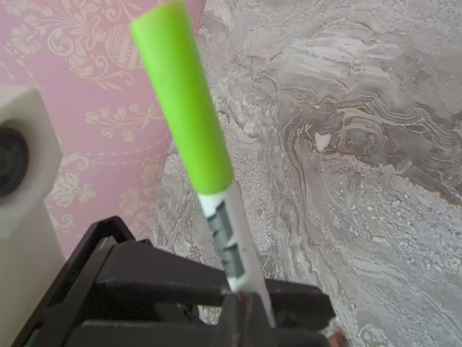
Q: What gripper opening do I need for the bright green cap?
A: 11 millimetres.
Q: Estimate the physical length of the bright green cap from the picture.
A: 40 millimetres.
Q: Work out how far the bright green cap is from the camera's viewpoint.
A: 66 millimetres.
